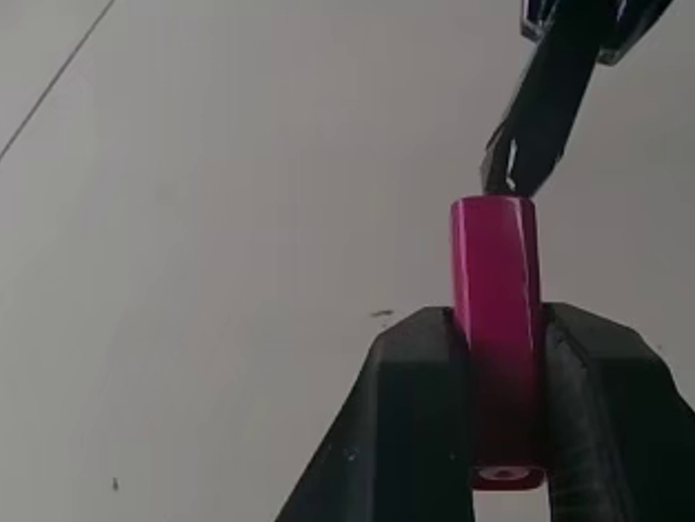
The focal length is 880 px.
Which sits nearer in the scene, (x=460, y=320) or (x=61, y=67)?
(x=460, y=320)

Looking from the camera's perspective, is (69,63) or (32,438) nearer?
(32,438)

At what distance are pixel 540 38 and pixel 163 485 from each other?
144 mm

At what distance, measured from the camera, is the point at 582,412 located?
75 mm

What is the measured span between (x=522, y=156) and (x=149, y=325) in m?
0.153

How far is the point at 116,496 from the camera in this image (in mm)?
217

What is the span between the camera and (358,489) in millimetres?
68

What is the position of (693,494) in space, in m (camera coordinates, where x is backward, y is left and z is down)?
(-0.065, -0.027, 0.018)

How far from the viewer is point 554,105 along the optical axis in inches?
5.28

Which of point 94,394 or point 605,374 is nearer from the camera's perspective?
point 605,374

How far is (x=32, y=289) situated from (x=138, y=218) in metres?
0.041

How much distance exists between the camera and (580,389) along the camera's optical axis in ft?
0.252

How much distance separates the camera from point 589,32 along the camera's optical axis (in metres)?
0.131

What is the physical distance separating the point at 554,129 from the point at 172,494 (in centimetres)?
13.4

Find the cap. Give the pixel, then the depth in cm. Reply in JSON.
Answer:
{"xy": [494, 338], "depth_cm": 9.3}

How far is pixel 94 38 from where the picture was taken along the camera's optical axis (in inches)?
15.72

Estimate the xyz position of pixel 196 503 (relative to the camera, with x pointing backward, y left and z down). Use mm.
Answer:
(-212, 36, 58)

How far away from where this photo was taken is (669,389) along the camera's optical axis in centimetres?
7.4
